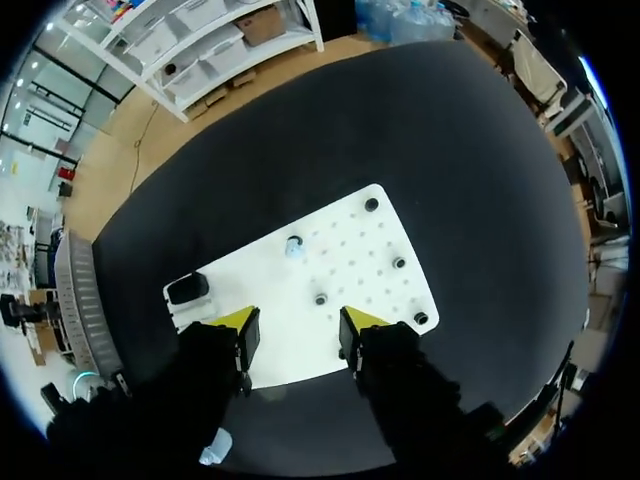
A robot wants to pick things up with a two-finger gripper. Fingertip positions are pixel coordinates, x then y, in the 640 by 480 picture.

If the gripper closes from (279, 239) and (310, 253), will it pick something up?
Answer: Yes

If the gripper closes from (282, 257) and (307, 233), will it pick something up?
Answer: Yes

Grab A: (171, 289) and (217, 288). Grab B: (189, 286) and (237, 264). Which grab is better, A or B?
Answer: A

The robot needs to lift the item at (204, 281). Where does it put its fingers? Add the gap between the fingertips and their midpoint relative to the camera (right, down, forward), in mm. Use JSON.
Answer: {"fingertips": [[187, 269], [200, 308]], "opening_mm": 49, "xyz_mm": [-133, 65, 216]}

